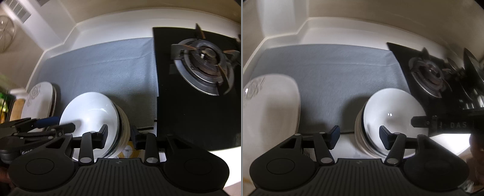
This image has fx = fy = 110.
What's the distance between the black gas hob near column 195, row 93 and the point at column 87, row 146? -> 25.7 centimeters.
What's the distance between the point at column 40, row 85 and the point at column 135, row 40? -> 38.9 centimeters.
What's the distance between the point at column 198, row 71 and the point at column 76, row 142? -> 29.8 centimeters.
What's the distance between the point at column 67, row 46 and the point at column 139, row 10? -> 35.5 centimeters.
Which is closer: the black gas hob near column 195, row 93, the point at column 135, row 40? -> The black gas hob near column 195, row 93.
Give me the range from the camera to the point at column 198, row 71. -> 22.8 centimeters.
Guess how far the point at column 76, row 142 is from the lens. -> 8.4 centimeters.
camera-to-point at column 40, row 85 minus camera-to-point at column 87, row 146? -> 28.9 centimeters.
